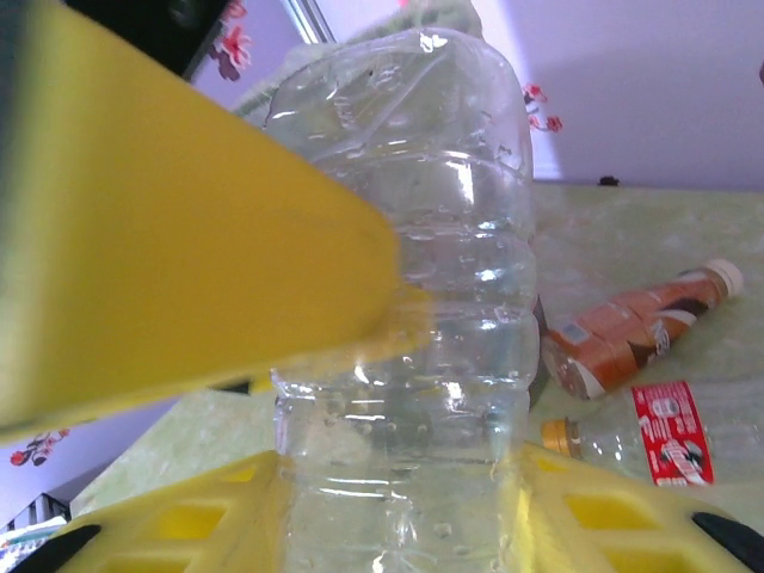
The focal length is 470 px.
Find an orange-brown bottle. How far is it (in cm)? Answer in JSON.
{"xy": [611, 340], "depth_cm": 33.4}
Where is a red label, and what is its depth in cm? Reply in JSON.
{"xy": [677, 453], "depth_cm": 26.5}
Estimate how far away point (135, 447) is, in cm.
61.4
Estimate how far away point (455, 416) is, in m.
0.076
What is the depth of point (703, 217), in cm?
45.3
